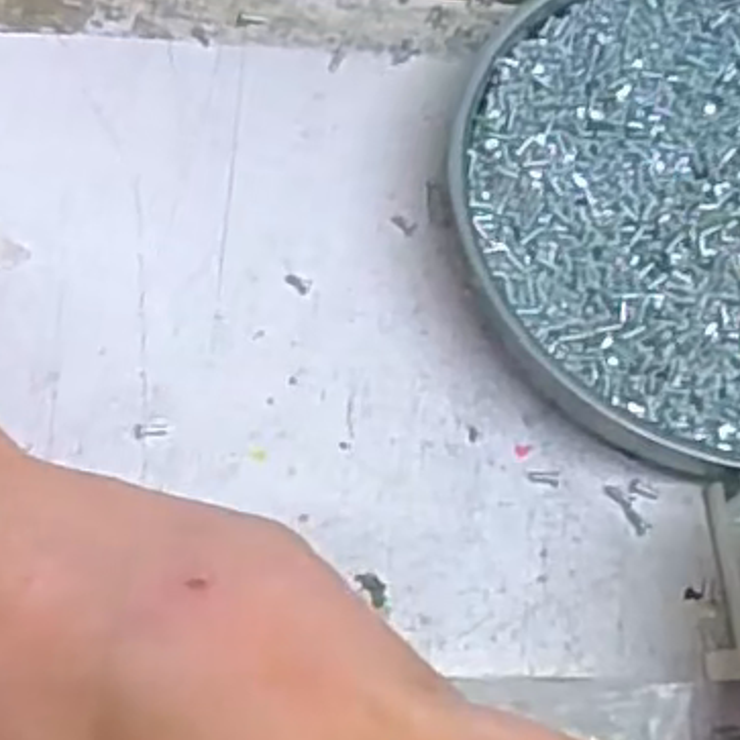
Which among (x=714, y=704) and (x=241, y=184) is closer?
(x=714, y=704)

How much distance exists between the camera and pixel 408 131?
302mm

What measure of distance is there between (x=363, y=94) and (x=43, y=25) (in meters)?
0.086

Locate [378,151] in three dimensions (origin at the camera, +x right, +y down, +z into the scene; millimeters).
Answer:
(2, -55, 299)

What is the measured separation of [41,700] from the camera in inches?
5.60

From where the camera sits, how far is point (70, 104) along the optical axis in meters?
0.300

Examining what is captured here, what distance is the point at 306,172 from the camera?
11.69 inches

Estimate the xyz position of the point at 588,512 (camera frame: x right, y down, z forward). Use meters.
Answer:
(0.049, 0.032, 0.270)

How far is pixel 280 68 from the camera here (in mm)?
309

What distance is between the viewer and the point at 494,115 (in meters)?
0.284

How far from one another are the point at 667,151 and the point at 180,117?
0.123 m

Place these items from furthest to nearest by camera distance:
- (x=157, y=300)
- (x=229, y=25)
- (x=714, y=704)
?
1. (x=229, y=25)
2. (x=157, y=300)
3. (x=714, y=704)

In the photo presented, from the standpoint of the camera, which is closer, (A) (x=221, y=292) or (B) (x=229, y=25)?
(A) (x=221, y=292)

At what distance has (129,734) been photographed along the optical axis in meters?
0.138

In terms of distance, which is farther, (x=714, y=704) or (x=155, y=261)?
(x=155, y=261)

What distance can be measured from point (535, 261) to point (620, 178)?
0.032 m

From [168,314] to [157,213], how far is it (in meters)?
0.028

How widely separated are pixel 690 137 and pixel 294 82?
102mm

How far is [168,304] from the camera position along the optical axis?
0.280m

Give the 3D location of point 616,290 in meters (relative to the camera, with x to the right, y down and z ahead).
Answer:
(0.058, -0.019, 0.281)

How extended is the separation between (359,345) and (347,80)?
7.5 cm

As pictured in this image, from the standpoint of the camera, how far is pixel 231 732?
139 millimetres

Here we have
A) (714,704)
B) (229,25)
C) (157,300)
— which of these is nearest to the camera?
(714,704)
